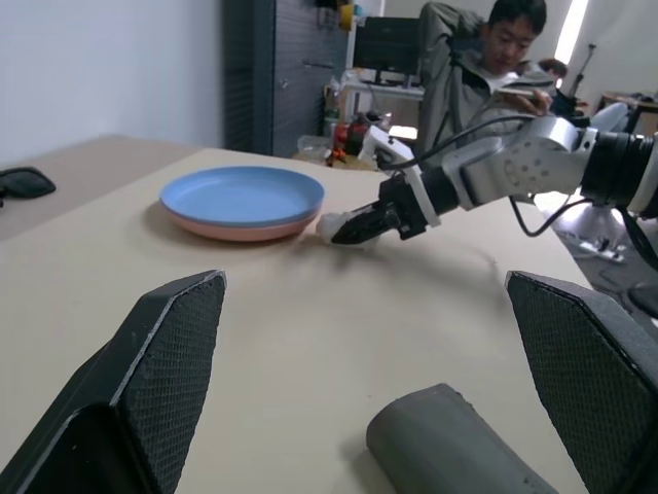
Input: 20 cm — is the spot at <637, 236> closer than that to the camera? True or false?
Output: False
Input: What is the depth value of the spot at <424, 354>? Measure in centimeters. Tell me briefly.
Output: Looking through the camera, the spot at <424, 354> is about 30.7 cm away.
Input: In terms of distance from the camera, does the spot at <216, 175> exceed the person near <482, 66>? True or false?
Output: False
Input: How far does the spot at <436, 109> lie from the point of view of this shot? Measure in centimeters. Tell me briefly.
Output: In camera coordinates, the spot at <436, 109> has a depth of 133.7 cm.
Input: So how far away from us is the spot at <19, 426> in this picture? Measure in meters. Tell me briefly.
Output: Seen from the camera, the spot at <19, 426> lies at a depth of 0.224 m.
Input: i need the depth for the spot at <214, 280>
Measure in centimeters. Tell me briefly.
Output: The spot at <214, 280> is at a depth of 9.6 cm.
